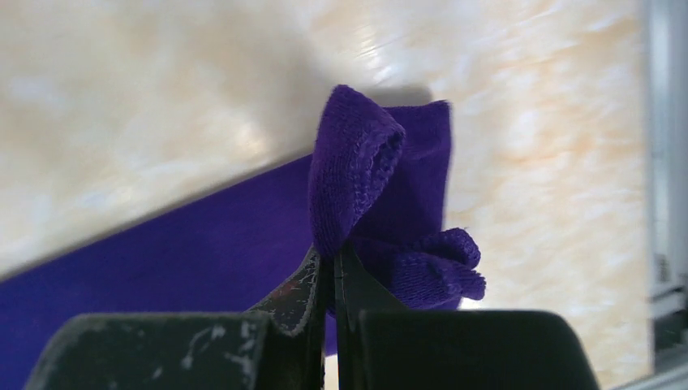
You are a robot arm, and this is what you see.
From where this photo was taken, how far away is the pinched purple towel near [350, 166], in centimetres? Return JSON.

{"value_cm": 12.9}

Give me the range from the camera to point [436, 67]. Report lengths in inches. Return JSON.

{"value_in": 7.2}

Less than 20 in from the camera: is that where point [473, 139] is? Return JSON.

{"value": true}

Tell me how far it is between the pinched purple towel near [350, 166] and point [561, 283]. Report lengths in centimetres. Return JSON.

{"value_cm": 22.1}

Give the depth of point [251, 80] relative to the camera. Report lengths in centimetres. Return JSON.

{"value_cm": 17.5}

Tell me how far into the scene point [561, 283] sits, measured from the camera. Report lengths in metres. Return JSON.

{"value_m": 0.260}

